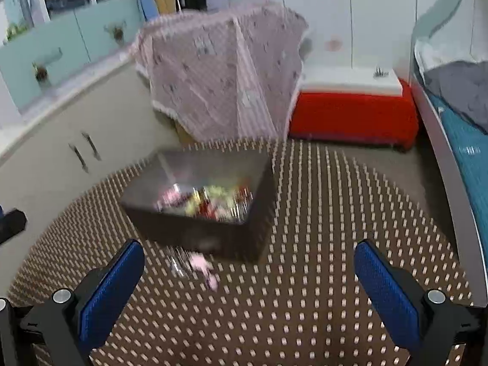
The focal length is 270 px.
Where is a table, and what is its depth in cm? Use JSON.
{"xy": [292, 337], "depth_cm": 18.3}
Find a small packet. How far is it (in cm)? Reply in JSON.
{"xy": [202, 266], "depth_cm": 24.9}
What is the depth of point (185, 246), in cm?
26.0
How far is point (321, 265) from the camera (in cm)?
23.1
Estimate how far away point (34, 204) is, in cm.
62.4
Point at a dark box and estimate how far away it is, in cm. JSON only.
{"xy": [206, 228], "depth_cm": 22.3}
